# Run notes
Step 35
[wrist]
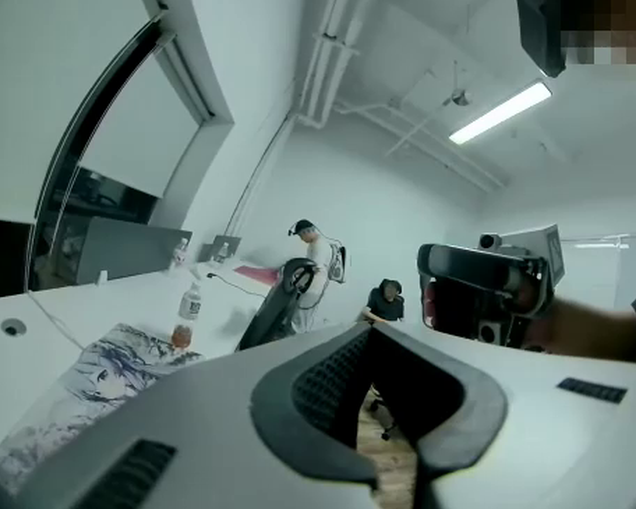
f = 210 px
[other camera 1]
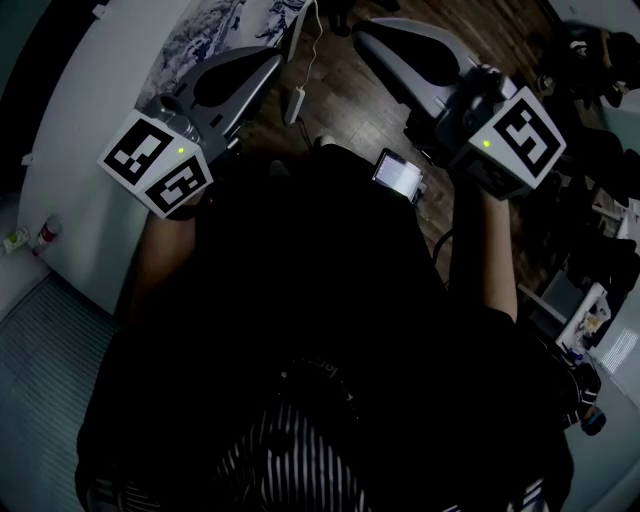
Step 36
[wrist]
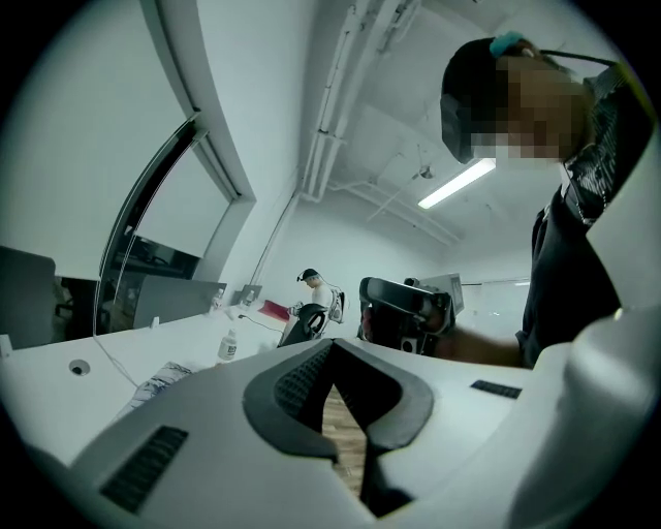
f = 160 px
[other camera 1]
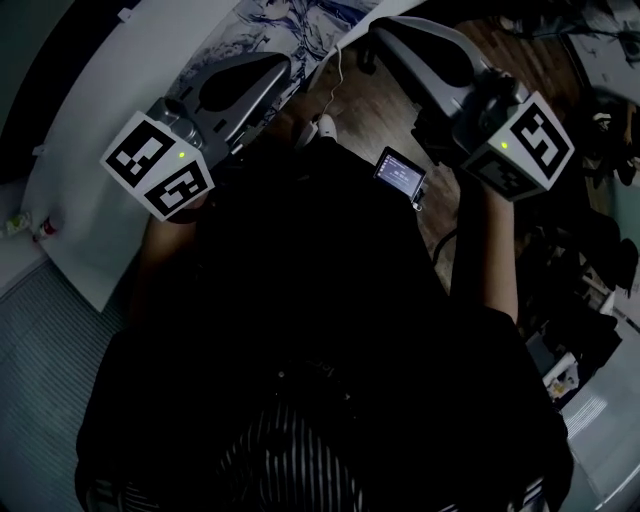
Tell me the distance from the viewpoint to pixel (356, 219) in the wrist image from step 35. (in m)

Approximately 2.83 metres.

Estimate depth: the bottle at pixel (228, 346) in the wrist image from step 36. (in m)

Approximately 0.50 metres.

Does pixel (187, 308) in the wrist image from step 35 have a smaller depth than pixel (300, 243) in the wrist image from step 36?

Yes.

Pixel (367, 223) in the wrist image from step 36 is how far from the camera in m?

Approximately 3.00 metres.

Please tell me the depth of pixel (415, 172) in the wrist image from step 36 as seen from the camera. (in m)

Approximately 2.24 metres.

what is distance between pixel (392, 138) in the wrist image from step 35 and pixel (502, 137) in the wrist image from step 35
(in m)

Approximately 1.68 metres.

